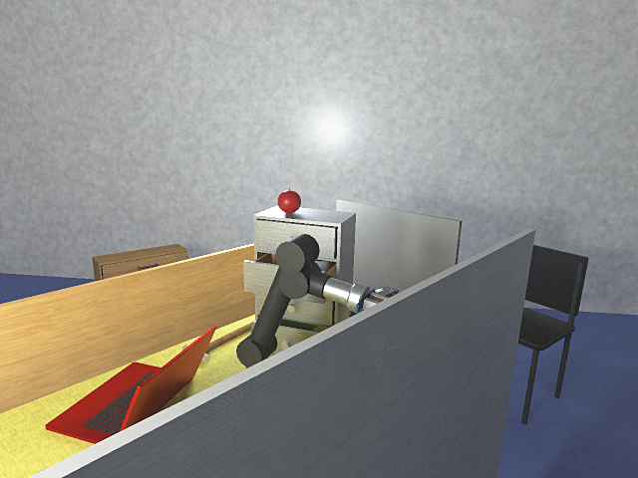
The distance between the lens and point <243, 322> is 169.7 cm.
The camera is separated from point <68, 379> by 139.0 cm.
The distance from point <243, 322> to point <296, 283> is 75.0 cm.
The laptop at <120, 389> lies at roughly 123.8 cm from the camera.
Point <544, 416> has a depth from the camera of 237.1 cm.
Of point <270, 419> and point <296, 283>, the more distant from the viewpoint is point <296, 283>.
